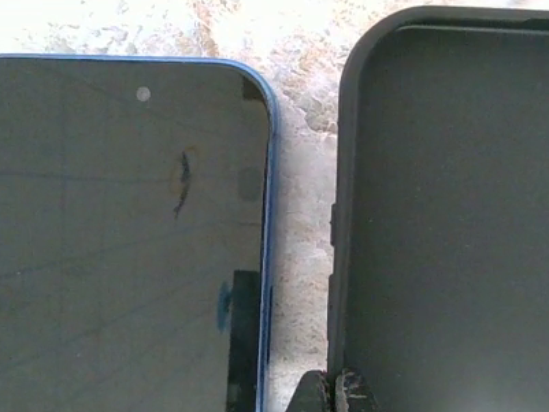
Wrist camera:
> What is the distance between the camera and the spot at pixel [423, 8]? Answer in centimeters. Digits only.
10.2
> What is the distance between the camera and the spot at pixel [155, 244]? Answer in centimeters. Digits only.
11.4
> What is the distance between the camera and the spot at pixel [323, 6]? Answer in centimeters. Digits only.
11.9
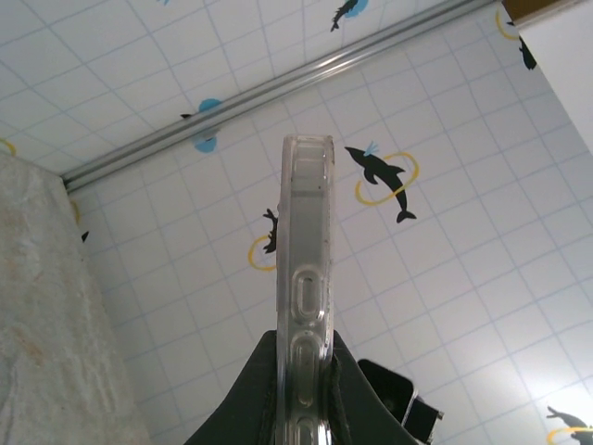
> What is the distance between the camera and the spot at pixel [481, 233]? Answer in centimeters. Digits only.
68.1
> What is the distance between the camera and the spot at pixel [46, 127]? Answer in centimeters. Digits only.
56.8
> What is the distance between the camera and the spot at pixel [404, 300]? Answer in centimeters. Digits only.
67.1
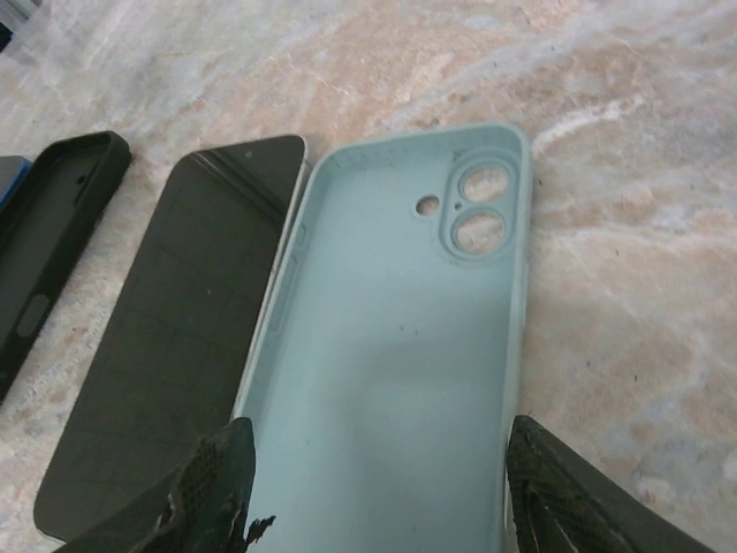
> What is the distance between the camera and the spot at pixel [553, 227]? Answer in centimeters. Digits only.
12.6
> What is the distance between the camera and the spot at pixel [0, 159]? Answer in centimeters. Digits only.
26.5
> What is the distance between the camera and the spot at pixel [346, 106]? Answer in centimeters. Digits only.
18.4
